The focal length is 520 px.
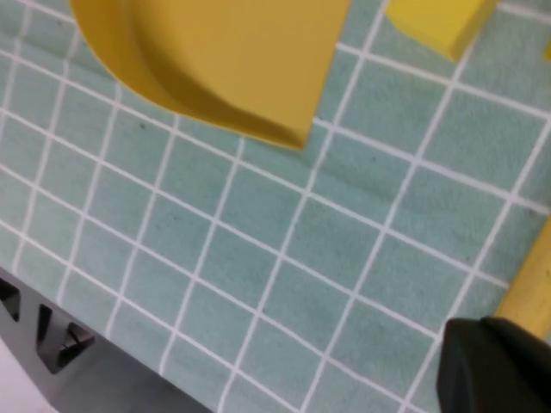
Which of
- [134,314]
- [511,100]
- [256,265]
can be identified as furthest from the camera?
[134,314]

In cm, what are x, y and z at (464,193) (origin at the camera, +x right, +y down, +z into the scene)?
(9.4, -1.2, 26.0)

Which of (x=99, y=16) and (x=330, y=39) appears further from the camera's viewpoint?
(x=99, y=16)

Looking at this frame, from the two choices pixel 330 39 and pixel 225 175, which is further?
pixel 225 175

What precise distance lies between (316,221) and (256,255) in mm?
44

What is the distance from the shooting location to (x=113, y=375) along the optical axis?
1.763ft

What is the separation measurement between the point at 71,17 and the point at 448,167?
265mm

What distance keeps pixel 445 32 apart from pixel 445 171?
0.227 feet

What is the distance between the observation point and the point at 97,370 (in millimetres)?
546

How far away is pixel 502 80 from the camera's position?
0.250 meters

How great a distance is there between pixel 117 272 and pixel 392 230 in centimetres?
19.0

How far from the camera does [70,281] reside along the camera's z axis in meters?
0.376

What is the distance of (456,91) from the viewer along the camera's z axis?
0.258 m

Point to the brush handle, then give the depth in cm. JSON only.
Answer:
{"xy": [532, 292], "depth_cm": 23.6}

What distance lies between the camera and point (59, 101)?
365mm

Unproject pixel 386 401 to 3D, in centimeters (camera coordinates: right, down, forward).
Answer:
(6.1, 9.9, 28.5)

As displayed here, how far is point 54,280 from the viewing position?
0.383 metres

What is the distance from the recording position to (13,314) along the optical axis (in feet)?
1.677
